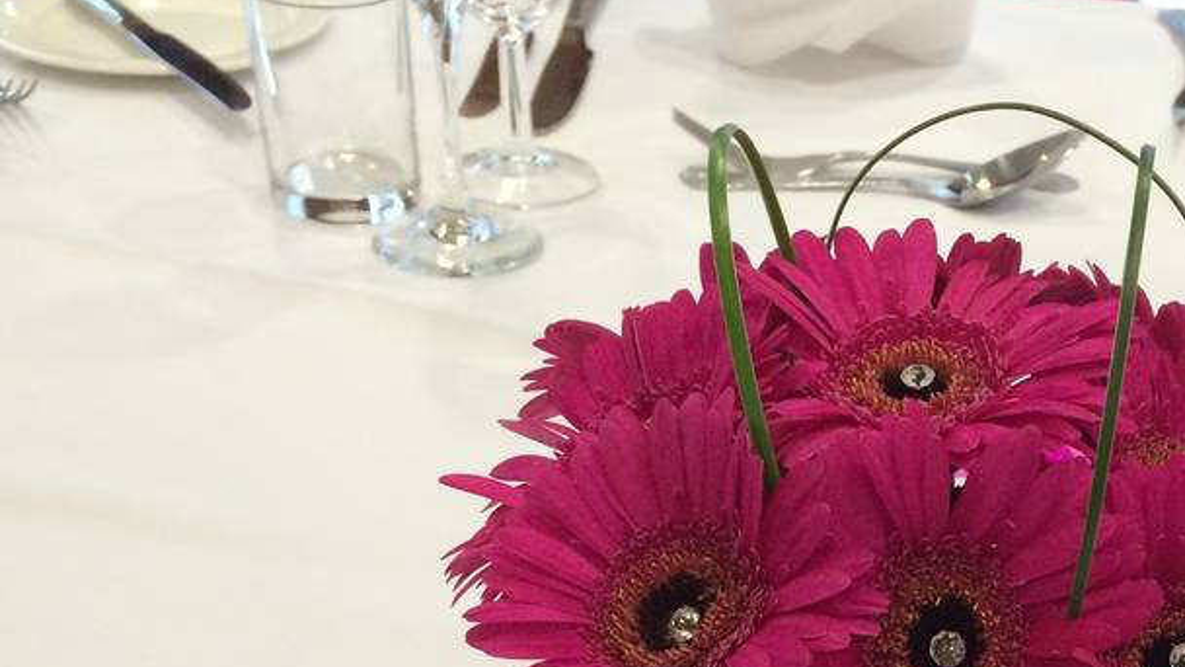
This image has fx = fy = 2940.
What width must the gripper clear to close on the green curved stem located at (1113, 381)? Close to 0.4 cm.
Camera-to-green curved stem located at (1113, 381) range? I'd estimate 74.9 cm.
